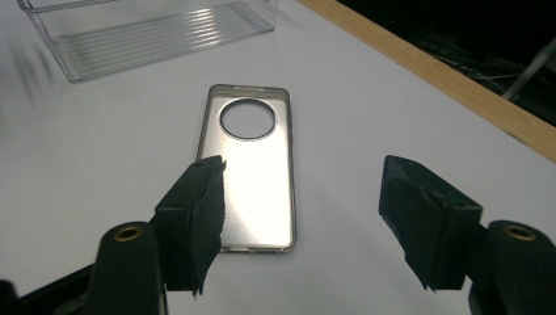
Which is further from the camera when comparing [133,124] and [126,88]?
[126,88]

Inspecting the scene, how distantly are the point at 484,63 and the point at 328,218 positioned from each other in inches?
77.81

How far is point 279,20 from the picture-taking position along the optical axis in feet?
1.327

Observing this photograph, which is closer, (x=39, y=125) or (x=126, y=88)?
(x=39, y=125)

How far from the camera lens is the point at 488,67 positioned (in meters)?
1.650

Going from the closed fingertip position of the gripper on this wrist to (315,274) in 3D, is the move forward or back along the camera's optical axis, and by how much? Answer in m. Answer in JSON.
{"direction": "forward", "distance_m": 0.077}

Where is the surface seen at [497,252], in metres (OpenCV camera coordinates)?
(0.047, 0.021, 0.061)

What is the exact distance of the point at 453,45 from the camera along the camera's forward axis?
1785 millimetres

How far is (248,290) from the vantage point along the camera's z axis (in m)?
0.180

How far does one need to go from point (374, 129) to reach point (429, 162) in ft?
0.191

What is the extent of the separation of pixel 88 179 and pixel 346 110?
9.47 inches

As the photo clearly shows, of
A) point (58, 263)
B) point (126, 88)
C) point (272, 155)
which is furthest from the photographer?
point (126, 88)

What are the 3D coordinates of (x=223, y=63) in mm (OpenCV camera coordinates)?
(-62, -108, 328)

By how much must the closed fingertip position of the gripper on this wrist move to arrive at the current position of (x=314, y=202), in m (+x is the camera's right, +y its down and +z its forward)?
(0.020, 0.029, 0.112)

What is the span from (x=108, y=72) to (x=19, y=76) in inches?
3.29

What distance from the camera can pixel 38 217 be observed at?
0.199 meters

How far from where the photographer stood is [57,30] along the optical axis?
13.25 inches

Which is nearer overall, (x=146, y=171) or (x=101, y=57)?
(x=146, y=171)

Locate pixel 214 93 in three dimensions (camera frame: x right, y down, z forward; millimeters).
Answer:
(-65, -65, 294)

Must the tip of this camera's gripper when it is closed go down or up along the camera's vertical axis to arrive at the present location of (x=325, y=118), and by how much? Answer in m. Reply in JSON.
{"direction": "up", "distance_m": 0.045}

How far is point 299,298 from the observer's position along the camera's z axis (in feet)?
0.590

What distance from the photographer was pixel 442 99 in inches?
12.68

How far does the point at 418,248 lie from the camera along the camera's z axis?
0.276 ft

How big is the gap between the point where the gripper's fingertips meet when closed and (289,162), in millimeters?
135

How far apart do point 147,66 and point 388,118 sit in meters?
0.266

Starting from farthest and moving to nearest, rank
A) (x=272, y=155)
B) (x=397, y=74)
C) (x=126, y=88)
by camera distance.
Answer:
(x=397, y=74) > (x=126, y=88) > (x=272, y=155)

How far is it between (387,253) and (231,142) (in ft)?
0.506
